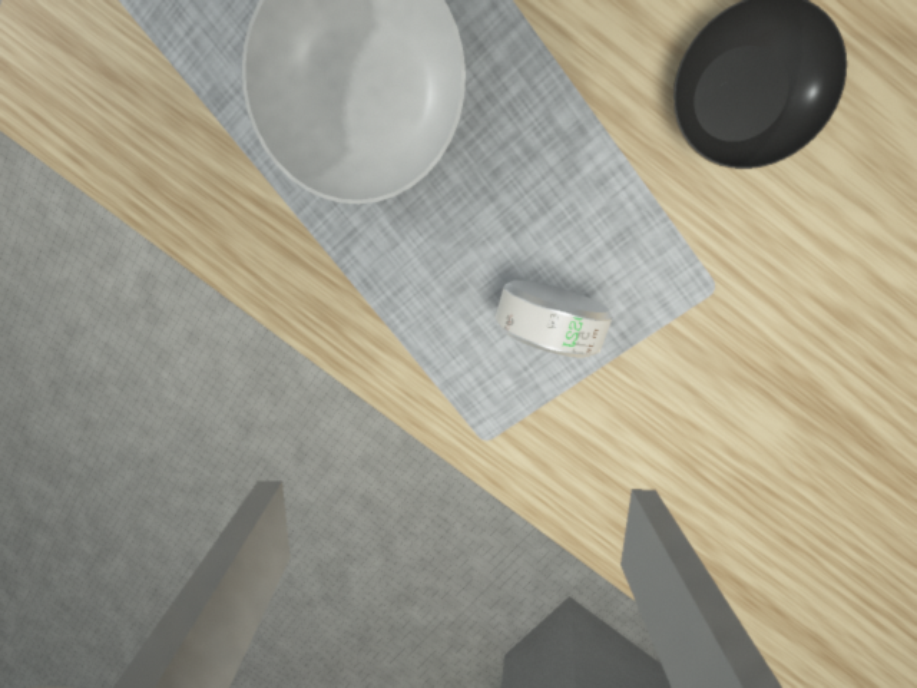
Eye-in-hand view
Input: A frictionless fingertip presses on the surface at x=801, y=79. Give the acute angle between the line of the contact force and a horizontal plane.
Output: 51 deg
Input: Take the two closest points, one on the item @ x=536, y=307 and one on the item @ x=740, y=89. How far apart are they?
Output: 0.122 m
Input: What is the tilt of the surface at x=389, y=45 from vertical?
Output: 90 deg
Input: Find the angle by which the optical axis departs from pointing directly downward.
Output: 19 deg
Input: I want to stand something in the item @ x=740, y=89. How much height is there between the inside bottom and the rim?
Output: 0.030 m
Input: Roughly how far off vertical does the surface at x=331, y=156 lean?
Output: 59 deg
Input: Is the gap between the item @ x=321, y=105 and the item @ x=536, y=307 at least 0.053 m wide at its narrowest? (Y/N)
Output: Y
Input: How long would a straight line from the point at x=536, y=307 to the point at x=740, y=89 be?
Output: 0.217 m
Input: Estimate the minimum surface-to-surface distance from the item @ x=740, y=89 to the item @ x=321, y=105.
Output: 0.144 m
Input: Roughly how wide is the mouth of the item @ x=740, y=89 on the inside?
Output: 0.103 m
